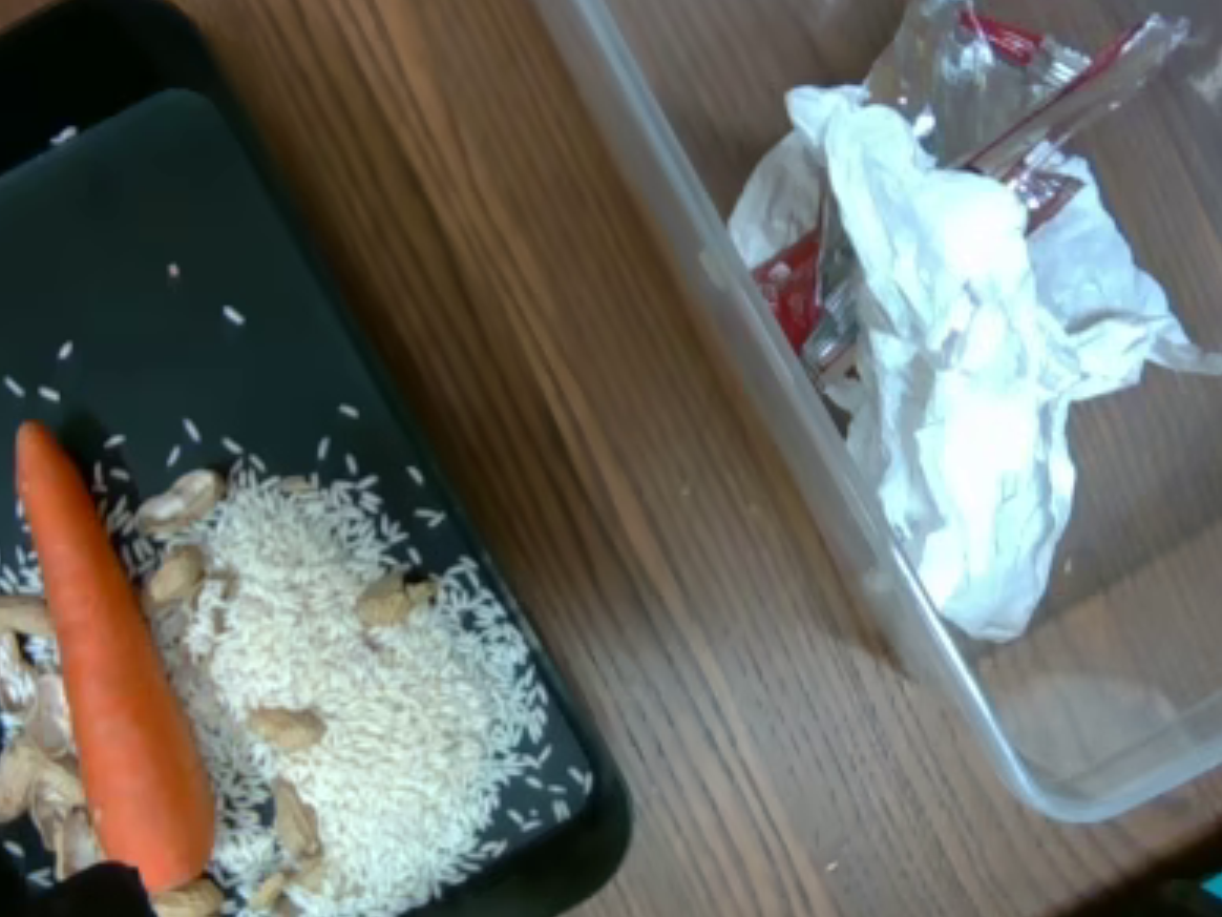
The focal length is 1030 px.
Query: How long does the carrot measure from end to end?
[A] 5.3 inches
[B] 21.9 inches
[C] 10.8 inches
Result: A
Query: From the camera, how far is the carrot?
[A] 11.1 inches
[B] 22.5 inches
Result: A
